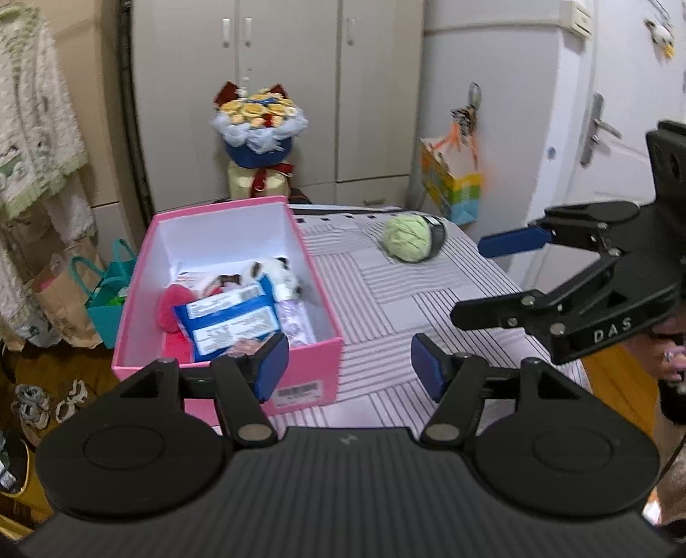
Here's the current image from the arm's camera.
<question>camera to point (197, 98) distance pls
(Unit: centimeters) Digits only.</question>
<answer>88.0</answer>
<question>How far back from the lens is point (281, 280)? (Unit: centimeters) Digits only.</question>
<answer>39.8</answer>
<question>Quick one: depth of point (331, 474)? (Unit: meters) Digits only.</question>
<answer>0.046</answer>
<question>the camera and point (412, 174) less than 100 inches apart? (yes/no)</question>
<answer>yes</answer>
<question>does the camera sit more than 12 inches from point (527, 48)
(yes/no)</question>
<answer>yes</answer>
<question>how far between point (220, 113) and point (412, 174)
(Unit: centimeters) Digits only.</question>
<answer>89.2</answer>
